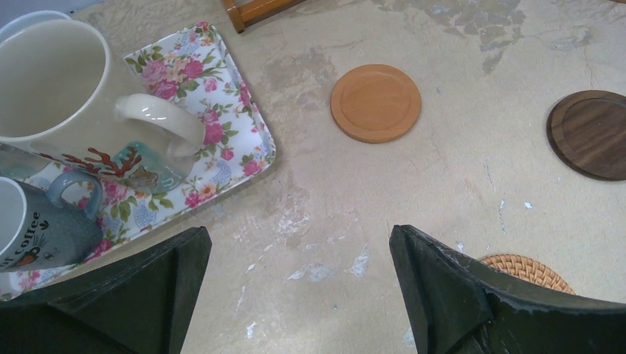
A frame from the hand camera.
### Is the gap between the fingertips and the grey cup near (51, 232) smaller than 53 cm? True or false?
true

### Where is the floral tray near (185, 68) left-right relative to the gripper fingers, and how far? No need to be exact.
14 cm left to line up with the floral tray near (185, 68).

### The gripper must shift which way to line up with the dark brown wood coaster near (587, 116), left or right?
Right, that's it.

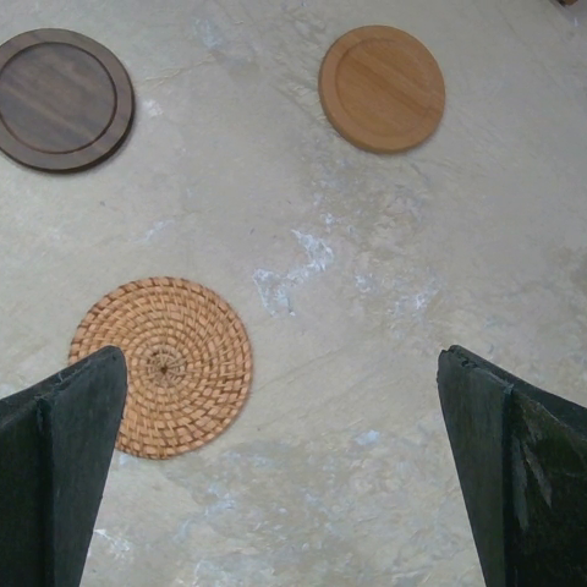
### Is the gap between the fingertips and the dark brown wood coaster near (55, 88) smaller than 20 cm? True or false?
false

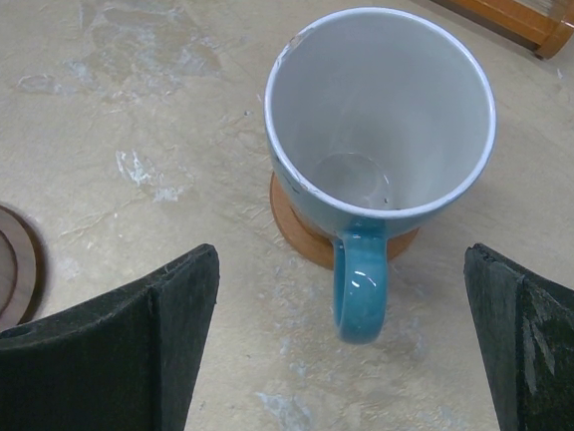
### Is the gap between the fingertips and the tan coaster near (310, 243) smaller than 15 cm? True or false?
true

